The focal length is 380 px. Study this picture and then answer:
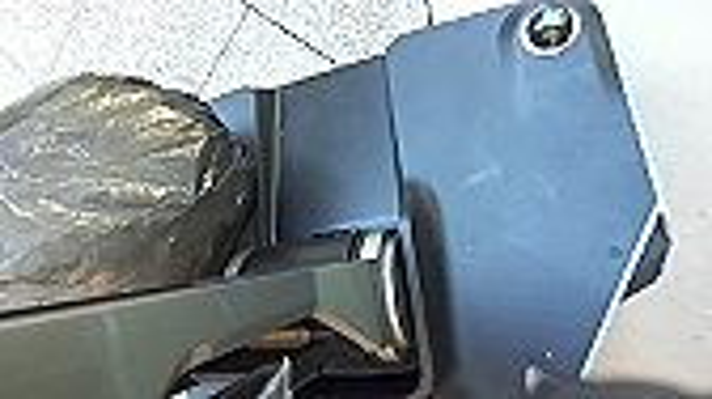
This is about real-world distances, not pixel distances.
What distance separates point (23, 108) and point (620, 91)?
0.565 m

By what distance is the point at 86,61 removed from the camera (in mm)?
1082

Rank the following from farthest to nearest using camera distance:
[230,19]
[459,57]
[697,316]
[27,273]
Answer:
[230,19] > [697,316] > [459,57] > [27,273]

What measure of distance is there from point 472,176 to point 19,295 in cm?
41.7

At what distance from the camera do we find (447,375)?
0.376 m

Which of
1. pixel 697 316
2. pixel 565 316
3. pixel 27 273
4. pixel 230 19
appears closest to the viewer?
pixel 27 273

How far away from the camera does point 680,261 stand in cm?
56.6

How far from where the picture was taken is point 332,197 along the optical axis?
0.503 m

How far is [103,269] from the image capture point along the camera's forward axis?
0.326m

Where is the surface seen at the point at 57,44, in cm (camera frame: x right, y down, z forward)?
(-88.3, -46.1, 113.3)

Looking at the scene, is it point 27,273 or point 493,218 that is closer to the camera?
point 27,273

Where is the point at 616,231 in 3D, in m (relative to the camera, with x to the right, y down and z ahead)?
(0.247, 0.030, 0.360)

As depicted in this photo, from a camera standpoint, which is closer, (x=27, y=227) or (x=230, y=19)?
(x=27, y=227)

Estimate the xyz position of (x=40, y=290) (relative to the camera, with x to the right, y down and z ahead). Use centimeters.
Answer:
(-24.9, 7.2, 30.3)

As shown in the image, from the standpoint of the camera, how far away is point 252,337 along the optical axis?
0.661ft

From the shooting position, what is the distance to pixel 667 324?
56.6 cm

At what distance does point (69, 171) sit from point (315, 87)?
0.337 metres

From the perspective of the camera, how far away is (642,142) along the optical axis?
36.5cm

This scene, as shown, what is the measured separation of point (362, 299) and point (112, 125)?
0.919 feet

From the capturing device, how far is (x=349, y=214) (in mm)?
484

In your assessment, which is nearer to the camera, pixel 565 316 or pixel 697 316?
pixel 565 316

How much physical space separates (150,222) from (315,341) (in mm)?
187

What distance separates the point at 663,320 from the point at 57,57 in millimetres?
1573
